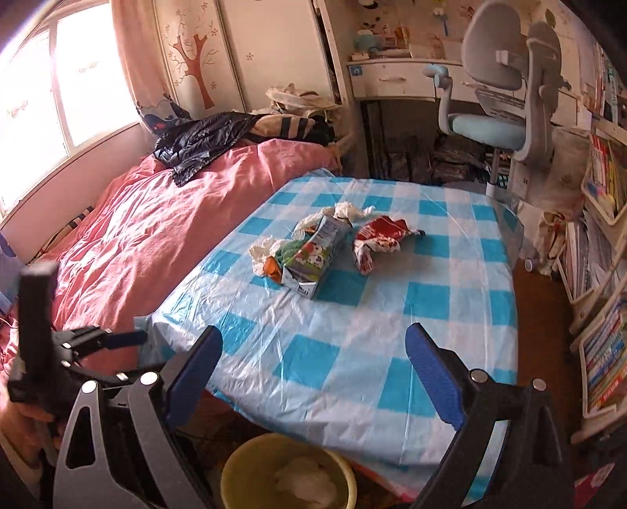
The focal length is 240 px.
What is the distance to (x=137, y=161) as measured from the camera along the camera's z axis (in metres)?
1.179

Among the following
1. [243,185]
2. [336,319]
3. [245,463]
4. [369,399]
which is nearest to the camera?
[369,399]

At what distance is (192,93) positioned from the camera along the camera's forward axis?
1221 millimetres

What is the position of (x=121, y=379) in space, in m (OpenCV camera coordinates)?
(-0.151, 0.091, 0.128)

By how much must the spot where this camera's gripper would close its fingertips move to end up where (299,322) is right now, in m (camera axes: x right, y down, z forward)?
(-0.018, 0.033, 0.151)

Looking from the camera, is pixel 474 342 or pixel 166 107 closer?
pixel 474 342

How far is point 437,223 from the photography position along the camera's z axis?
373mm

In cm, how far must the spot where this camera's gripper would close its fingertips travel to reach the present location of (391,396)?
12.5

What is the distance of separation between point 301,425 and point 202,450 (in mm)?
490

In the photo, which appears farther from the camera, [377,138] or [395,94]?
[377,138]

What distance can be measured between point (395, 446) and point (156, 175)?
1285mm

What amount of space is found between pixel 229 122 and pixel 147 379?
1.048 metres

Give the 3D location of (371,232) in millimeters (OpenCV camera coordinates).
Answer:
(88, -46, 357)

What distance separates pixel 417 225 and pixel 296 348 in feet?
0.922

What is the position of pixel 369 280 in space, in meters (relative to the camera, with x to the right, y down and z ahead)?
(0.074, 0.022, 0.311)

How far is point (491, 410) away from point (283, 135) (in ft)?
2.996

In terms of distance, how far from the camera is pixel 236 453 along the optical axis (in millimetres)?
297

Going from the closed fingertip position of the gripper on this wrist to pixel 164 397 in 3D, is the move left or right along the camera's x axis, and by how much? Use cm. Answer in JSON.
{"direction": "left", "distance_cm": 5.2}

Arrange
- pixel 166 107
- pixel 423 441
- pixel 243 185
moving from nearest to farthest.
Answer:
1. pixel 423 441
2. pixel 243 185
3. pixel 166 107

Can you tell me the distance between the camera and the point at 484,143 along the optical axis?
1.701ft

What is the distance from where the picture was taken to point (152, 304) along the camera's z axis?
346 millimetres

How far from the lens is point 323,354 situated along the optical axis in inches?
9.44

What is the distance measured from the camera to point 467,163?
1.160 metres

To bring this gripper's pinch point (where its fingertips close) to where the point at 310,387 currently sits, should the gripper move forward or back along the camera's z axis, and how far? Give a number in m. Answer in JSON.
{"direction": "forward", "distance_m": 0.082}

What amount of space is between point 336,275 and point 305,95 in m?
0.972

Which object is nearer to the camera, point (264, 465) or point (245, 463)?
point (245, 463)

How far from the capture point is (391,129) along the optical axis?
1.460 m
